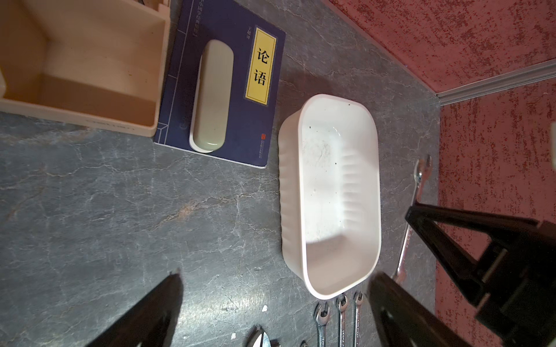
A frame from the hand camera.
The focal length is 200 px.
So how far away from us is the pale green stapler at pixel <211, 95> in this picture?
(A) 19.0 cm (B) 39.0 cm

(A) 19.0 cm

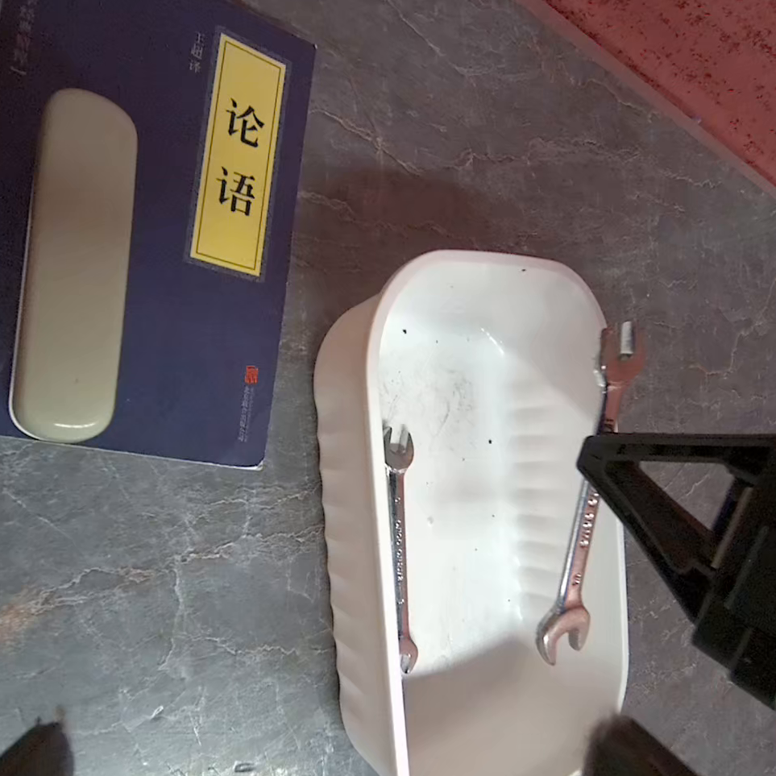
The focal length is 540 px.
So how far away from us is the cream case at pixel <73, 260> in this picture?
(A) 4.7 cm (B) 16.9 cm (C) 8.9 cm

(B) 16.9 cm

